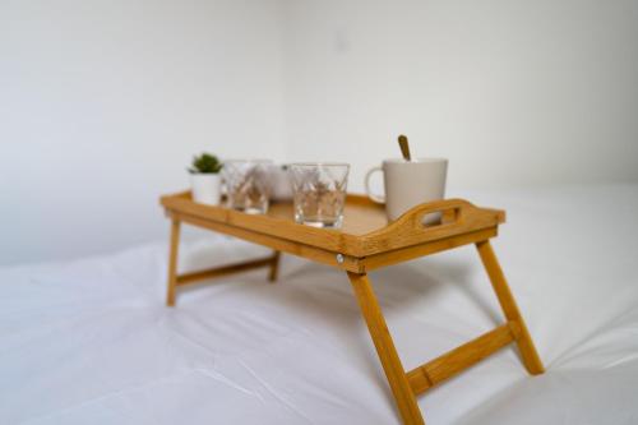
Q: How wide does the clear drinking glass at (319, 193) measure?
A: The span of the clear drinking glass at (319, 193) from edge to edge is 9.0 cm.
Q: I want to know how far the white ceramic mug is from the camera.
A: The z-distance from the camera to the white ceramic mug is 85.9 cm.
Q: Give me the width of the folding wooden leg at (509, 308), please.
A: The folding wooden leg at (509, 308) is approximately 2.1 cm in width.
